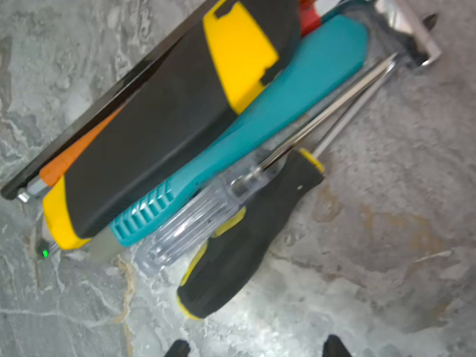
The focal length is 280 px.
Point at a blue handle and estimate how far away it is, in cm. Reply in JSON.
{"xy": [330, 55], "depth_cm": 11.9}
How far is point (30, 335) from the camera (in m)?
0.168
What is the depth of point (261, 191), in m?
0.122
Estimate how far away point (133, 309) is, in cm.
15.4
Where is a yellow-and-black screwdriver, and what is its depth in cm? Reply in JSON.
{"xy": [225, 263], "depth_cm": 11.7}
